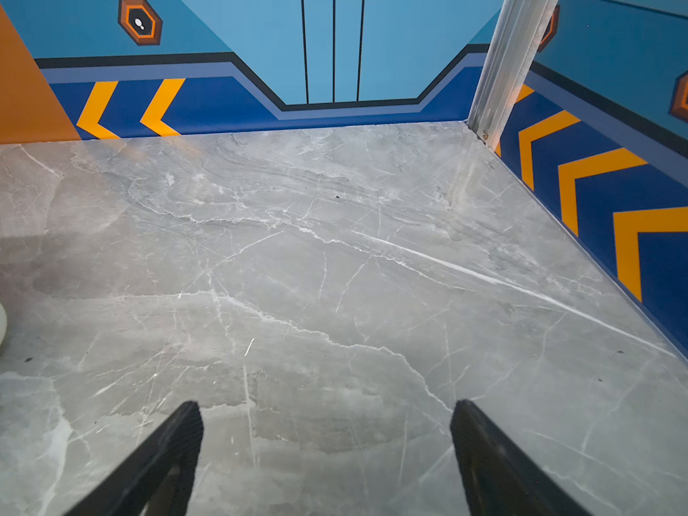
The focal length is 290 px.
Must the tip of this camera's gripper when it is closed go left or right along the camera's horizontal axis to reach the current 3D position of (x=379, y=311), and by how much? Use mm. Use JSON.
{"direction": "right", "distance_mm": 30}

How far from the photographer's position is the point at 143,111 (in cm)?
37.7

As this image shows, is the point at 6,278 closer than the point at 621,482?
No

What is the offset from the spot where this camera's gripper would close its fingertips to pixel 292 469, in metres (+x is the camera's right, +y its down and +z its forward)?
(-0.022, 0.052, 0.053)

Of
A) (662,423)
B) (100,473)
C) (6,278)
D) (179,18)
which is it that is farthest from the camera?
(179,18)

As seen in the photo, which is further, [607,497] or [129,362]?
[129,362]

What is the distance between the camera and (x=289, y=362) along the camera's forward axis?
184 mm

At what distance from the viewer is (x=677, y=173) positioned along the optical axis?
243 mm

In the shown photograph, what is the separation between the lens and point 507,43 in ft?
1.220

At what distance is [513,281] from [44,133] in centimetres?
58.8

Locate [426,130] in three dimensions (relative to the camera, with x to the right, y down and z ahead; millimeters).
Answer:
(111, -162, 393)

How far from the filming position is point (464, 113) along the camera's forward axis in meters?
0.447

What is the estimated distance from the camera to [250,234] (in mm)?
255

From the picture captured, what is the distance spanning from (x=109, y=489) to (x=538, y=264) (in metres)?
0.281

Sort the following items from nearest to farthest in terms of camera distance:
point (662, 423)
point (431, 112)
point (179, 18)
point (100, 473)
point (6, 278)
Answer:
point (100, 473) < point (662, 423) < point (6, 278) < point (179, 18) < point (431, 112)

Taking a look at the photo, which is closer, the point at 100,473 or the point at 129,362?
the point at 100,473

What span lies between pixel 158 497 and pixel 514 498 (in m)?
0.087

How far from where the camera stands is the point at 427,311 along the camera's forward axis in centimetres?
21.1

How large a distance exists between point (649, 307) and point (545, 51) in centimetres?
28.3

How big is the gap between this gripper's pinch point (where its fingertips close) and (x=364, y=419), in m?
0.080

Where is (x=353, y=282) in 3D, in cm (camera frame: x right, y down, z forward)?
(0.7, 1.8, 22.5)

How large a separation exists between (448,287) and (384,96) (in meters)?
0.304

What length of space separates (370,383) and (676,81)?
32.6 centimetres

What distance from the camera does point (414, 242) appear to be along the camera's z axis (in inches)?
10.07

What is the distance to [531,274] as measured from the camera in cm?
23.6

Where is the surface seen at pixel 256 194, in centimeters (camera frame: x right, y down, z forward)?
(-9.1, -6.2, 29.4)

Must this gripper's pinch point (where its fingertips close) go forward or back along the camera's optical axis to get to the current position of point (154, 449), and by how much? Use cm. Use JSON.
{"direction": "back", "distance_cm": 2.6}
